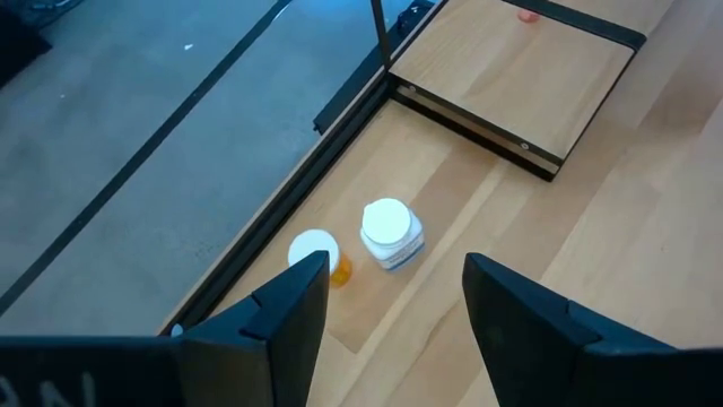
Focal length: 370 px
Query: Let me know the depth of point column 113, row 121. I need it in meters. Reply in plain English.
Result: Maybe 1.7 m.
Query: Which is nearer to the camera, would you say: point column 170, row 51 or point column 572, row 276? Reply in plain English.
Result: Point column 572, row 276, it seems.
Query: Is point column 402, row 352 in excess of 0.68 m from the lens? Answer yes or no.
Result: no
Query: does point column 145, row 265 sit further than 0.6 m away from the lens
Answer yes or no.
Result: yes
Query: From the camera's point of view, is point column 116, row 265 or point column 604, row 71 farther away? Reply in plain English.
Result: Point column 116, row 265 is further.
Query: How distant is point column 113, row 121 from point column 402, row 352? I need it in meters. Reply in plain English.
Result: Around 1.9 m.
